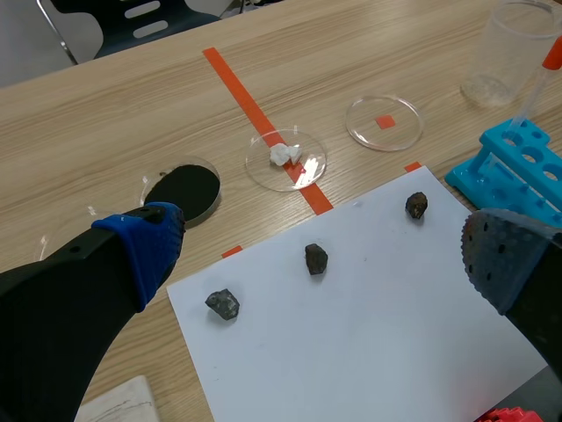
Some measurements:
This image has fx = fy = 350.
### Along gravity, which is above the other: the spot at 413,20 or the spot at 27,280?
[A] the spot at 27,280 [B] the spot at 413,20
[A]

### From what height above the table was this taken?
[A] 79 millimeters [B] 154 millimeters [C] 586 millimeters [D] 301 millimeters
[D]

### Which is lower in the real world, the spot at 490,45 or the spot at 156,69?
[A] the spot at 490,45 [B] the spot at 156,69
[B]

